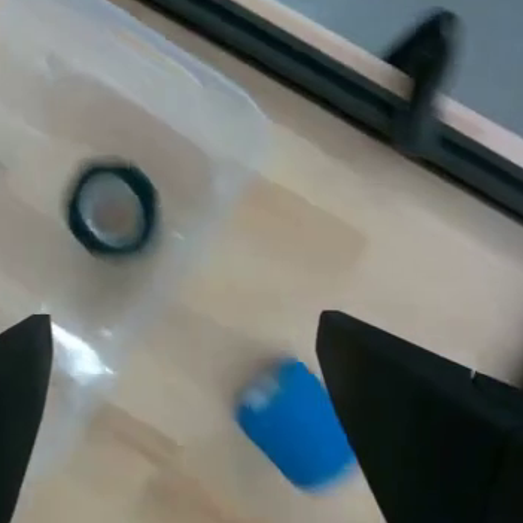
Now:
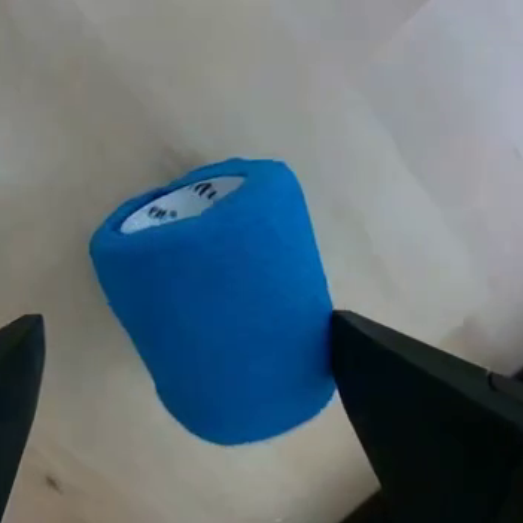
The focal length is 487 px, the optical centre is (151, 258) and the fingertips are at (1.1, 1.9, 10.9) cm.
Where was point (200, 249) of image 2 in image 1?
[287, 406]
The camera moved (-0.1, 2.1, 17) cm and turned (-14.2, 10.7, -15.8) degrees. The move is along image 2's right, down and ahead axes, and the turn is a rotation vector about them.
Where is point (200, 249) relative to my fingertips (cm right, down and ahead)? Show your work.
Same point in image 1: (287, 406)
Lens distortion: too large to triangulate
Depth by eye: about 9.3 cm
Right of the camera = (x - centre x) * depth / focal length = (200 - 151) * 9.3 / 487 = 0.9 cm
Down from the camera = (y - centre y) * depth / focal length = (249 - 258) * 9.3 / 487 = -0.2 cm
Offset = (right, down, depth) - fingertips = (0.9, -0.2, 9.3) - (1.1, 1.9, 10.9) = (-0.2, -2.1, -1.6) cm
Between the fingers? no
